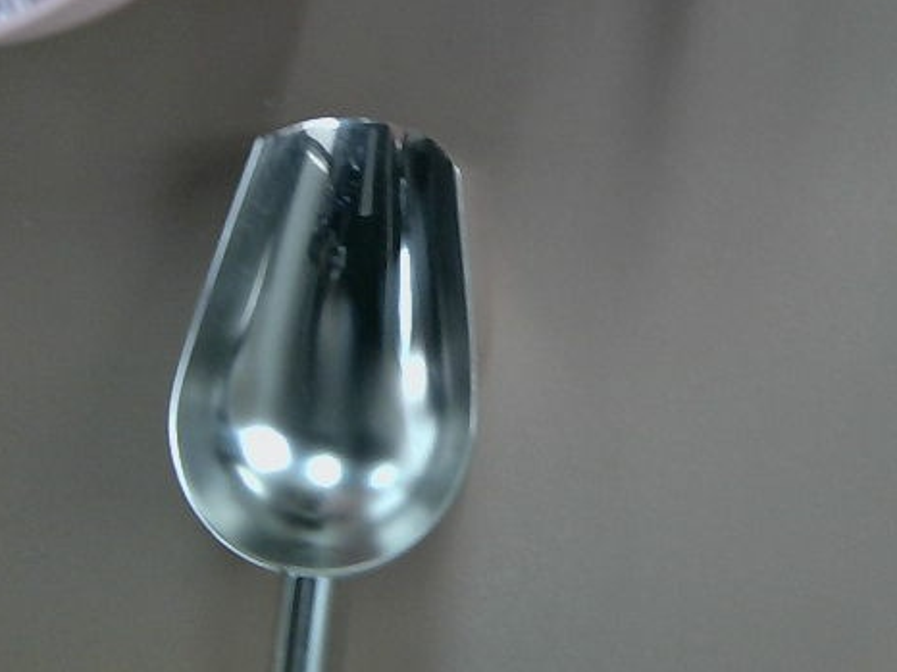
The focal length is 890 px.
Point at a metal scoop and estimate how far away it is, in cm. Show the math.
Position in the image: (332, 345)
Endpoints: (170, 403), (474, 403)
Span in the image = 474 − 170 = 304 px
Actual span ≈ 9.7 cm
Distance from the camera = focal length × actual span ÷ span in the image = 890 × 9.7 ÷ 304 = 28.4 cm
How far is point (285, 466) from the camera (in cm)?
28.5
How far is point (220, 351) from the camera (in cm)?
28.7
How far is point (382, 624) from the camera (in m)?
0.323
